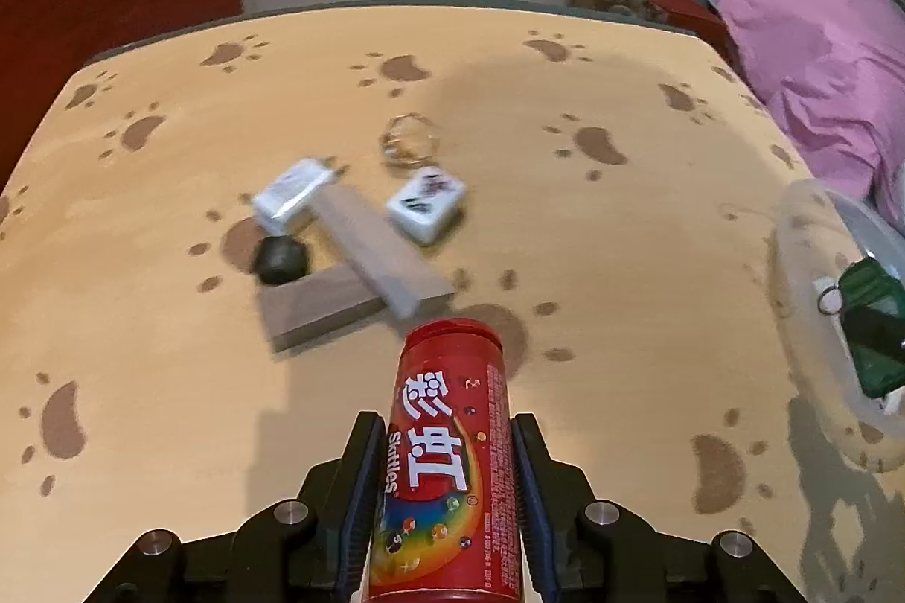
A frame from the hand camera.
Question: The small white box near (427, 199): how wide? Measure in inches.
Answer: 1.3

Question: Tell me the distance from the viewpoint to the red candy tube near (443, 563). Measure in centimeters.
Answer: 7.8

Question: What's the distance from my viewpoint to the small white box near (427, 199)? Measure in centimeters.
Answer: 24.5

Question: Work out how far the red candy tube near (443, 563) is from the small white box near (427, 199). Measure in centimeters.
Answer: 19.9

